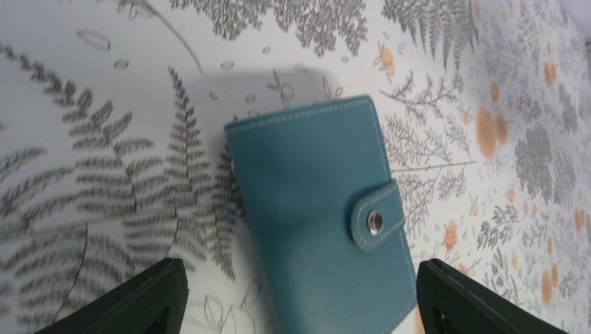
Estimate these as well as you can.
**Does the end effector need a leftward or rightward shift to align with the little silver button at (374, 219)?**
Right.

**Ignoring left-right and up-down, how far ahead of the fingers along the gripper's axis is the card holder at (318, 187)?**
2.8 cm.

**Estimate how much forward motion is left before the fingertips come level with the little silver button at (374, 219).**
3.3 cm.

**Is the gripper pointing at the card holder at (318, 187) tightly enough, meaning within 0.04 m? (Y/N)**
Y.

